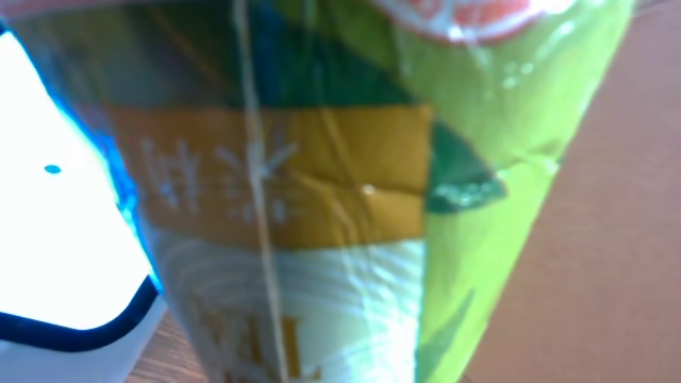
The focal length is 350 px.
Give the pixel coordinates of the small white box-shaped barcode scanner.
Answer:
[48, 222]

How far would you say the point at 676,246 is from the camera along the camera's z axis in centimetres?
22.9

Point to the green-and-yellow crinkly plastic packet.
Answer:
(351, 192)

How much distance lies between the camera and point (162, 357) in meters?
0.175
